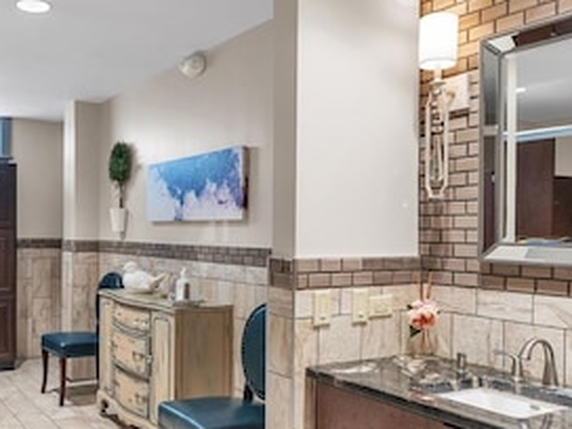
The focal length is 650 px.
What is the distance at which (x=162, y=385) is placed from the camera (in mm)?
3728

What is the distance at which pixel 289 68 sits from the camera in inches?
94.5

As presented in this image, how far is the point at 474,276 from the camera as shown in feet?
8.31

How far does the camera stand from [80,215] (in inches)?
225

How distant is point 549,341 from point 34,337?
17.7 feet

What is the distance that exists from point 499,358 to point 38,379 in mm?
4389

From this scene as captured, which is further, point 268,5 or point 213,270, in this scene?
point 213,270

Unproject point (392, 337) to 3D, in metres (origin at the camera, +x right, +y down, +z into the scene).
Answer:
(0.40, 0.48, 2.59)

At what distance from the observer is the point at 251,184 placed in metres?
3.83

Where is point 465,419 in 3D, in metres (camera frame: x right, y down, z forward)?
(0.48, 0.56, 1.83)

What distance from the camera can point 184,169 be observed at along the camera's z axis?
4.44 metres

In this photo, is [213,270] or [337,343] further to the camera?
[213,270]

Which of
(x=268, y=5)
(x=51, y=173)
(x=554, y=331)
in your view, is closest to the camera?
(x=554, y=331)

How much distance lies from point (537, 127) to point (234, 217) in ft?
6.41

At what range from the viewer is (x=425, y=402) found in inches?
77.2

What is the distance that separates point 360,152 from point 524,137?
551mm

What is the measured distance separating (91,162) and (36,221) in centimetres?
118

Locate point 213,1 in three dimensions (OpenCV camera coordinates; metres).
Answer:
(-0.38, -1.08, 3.38)

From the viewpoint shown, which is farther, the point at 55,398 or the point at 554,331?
the point at 55,398

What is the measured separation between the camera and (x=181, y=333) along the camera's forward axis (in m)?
3.69

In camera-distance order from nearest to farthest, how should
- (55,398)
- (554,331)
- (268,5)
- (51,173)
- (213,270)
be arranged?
(554,331)
(268,5)
(213,270)
(55,398)
(51,173)

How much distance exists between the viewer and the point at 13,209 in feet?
19.5

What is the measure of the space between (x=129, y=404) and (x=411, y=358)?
2.17 meters
